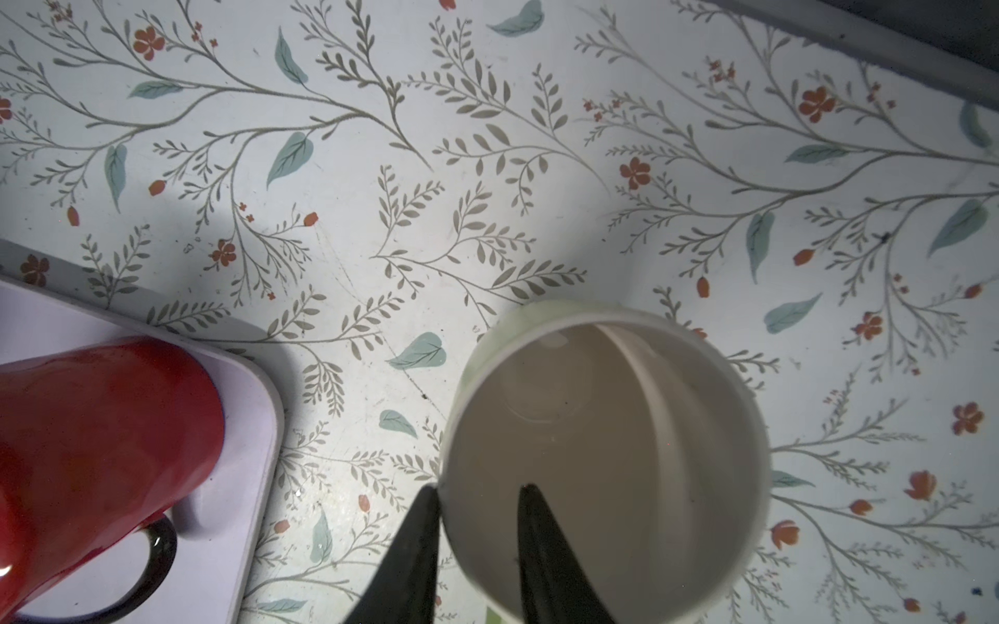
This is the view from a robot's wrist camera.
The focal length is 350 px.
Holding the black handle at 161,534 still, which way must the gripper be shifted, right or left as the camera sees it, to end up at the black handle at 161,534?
Left
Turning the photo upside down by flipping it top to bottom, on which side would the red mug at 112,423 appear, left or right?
Left
